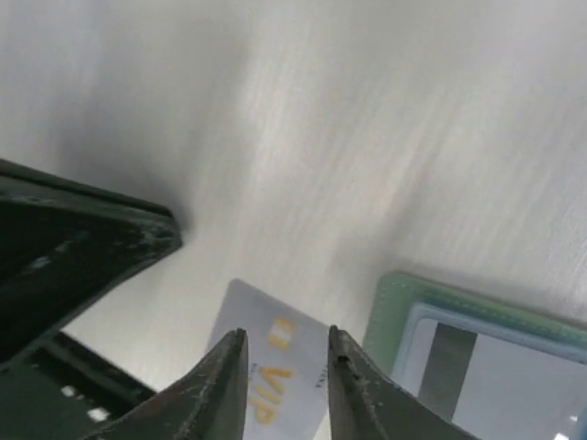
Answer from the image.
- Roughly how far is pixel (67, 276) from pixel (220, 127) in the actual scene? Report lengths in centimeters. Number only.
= 7.5
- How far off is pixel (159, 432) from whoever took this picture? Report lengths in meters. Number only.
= 0.079
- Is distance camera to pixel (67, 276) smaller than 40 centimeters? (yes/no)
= Yes
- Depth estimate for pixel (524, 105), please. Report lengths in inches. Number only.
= 6.5
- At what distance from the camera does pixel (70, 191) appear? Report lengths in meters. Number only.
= 0.183
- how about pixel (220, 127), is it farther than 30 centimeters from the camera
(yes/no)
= No
